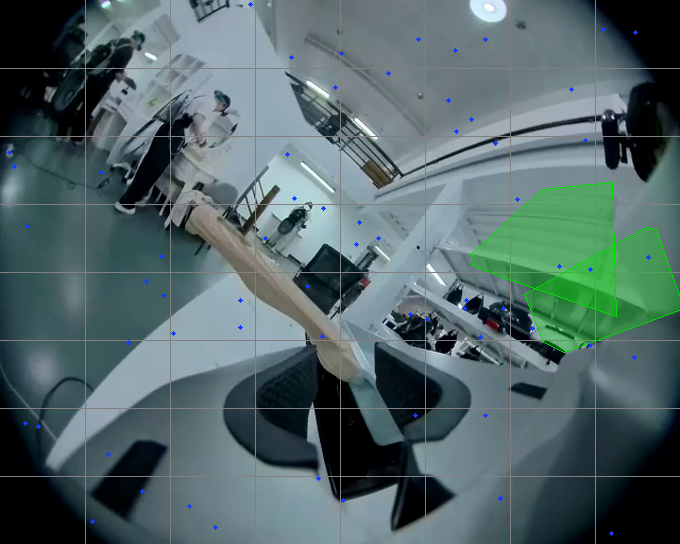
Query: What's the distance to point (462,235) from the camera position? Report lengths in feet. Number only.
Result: 7.0
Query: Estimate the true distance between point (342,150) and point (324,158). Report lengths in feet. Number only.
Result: 1.6
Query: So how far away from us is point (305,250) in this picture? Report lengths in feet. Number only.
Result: 14.6
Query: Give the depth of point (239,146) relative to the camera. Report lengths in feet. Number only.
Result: 5.1
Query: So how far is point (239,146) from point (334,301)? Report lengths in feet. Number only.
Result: 7.5
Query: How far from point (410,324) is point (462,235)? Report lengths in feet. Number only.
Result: 5.8
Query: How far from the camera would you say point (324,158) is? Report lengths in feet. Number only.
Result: 11.2
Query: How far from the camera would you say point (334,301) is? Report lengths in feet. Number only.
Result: 5.2
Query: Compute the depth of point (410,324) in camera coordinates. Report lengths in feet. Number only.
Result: 4.8
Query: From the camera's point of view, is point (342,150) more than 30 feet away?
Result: no
